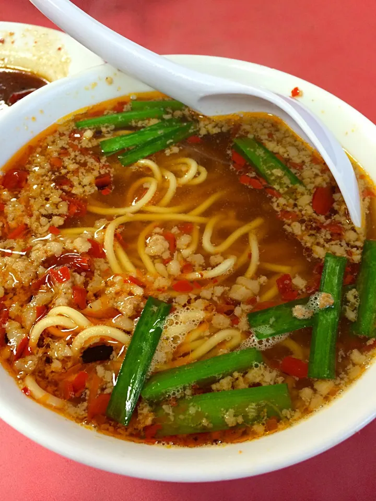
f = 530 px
Comparing the green chive segment at (222, 410) and pixel (8, 180), the smaller distance from the camera belongs to the green chive segment at (222, 410).
Pixel (48, 158) lies at roughly 25.7 cm from the camera.
Pixel (274, 158) has a depth from the camera of 25.7 cm.
Pixel (77, 198) has a depth from the camera of 25.2 cm.
